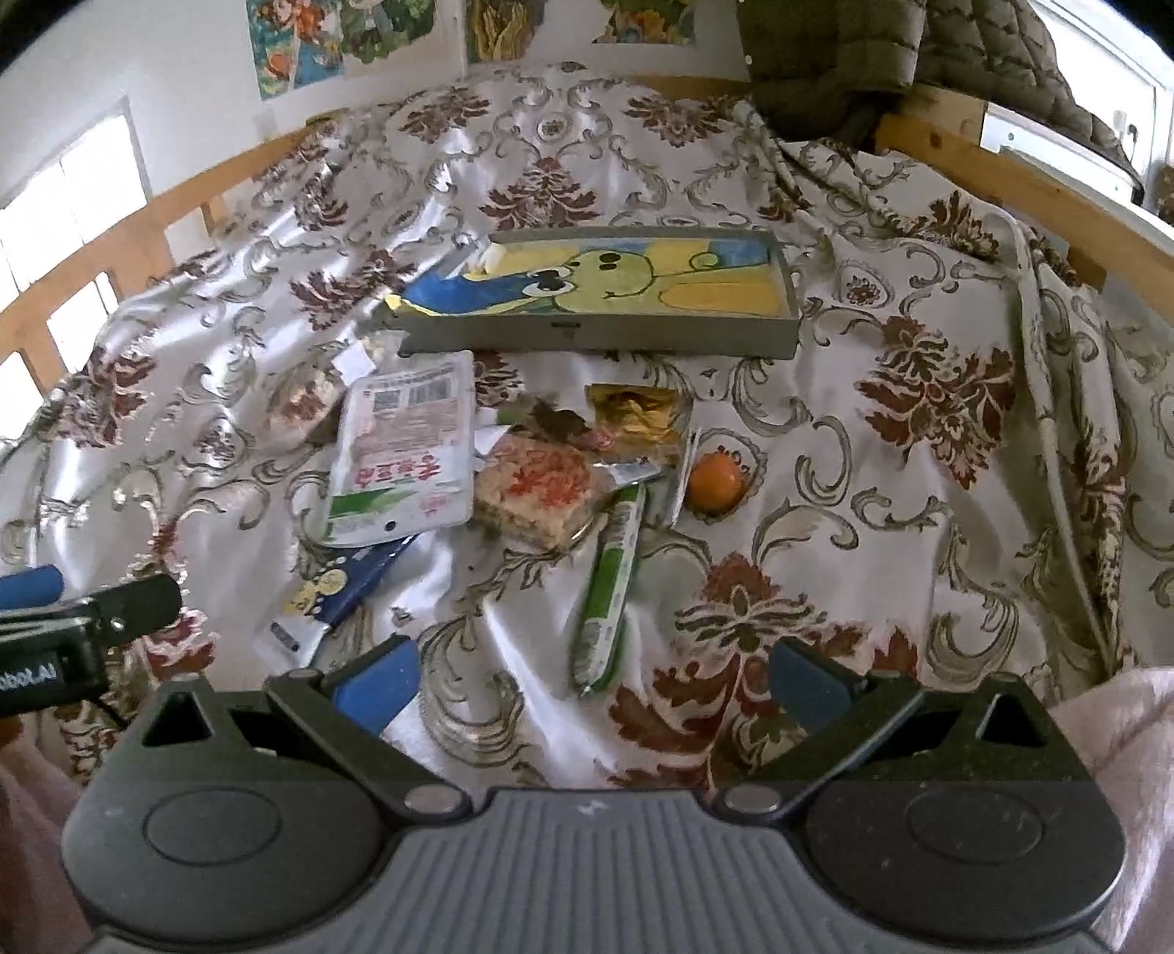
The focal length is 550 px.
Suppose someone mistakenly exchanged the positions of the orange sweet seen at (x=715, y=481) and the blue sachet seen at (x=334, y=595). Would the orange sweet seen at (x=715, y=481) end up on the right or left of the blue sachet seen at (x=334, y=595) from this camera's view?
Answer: left
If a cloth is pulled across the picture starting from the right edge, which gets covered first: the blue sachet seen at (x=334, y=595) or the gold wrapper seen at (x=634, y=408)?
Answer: the gold wrapper
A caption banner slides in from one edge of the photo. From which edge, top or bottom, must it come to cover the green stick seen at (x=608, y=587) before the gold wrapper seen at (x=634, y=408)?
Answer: bottom
